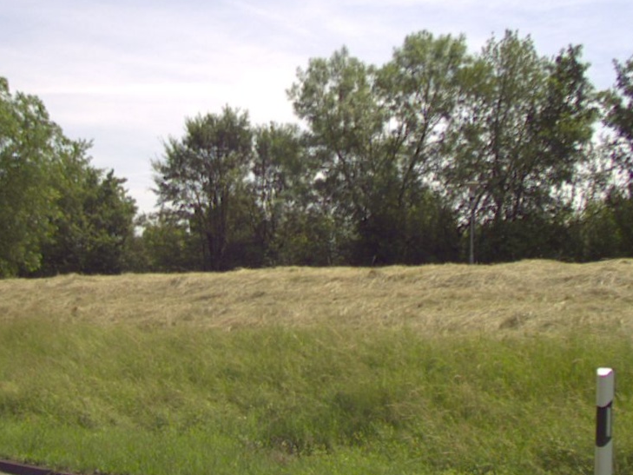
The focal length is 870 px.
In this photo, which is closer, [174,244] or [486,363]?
[486,363]

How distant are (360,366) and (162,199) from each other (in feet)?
123

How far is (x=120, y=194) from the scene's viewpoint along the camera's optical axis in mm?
58338

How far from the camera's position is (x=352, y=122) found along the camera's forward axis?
3786 centimetres

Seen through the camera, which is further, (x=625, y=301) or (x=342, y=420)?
(x=625, y=301)

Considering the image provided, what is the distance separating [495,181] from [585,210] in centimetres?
564

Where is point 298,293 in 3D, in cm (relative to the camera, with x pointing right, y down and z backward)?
(-37, 104, -1650)

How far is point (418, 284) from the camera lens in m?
15.7

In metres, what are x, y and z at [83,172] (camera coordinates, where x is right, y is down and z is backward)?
(-15.70, -4.31, -57.17)

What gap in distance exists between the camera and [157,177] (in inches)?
1892

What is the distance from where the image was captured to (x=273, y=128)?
48.5 metres

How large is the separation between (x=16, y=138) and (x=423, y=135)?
18.5 metres

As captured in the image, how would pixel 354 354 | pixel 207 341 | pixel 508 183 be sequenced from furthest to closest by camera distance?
pixel 508 183
pixel 207 341
pixel 354 354

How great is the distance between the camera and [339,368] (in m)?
11.1

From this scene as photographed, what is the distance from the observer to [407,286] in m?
15.6

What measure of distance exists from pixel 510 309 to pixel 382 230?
1037 inches

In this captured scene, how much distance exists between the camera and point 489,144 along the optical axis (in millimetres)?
37264

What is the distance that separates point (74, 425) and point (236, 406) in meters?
2.16

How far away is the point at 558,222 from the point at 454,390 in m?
30.2

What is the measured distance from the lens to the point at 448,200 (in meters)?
36.4

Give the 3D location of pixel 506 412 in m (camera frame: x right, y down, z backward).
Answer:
(1.87, 1.70, -8.97)

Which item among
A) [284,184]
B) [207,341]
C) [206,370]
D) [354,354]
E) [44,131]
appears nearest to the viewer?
[354,354]

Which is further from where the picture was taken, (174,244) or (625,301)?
(174,244)
